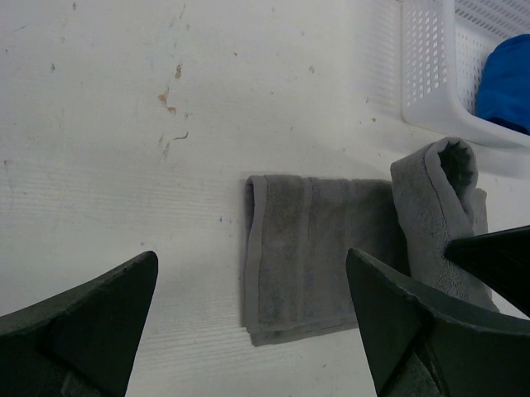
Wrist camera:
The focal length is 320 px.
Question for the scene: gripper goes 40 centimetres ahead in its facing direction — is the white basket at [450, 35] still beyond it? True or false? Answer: False.
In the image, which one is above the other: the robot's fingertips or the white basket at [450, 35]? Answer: In the image, the white basket at [450, 35] is above the robot's fingertips.
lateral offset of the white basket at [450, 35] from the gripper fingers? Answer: That's 20.8 centimetres to the right.
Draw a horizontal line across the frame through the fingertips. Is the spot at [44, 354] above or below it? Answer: The spot at [44, 354] appears below the fingertips in the frame.
